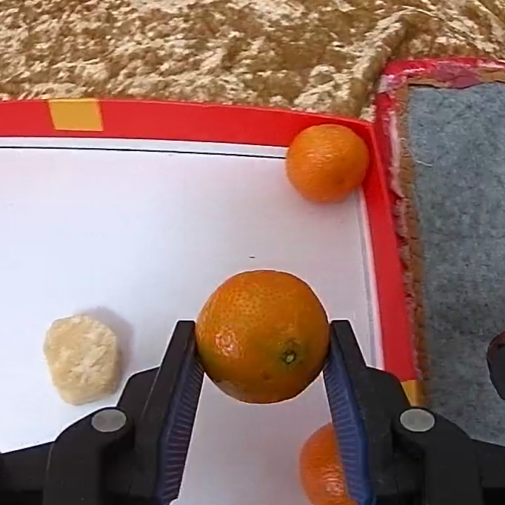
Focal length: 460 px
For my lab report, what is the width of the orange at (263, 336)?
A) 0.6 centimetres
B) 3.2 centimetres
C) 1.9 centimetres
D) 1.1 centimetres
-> B
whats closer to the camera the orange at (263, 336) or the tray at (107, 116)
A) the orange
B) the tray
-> A
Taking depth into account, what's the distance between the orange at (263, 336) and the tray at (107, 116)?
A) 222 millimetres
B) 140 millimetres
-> B
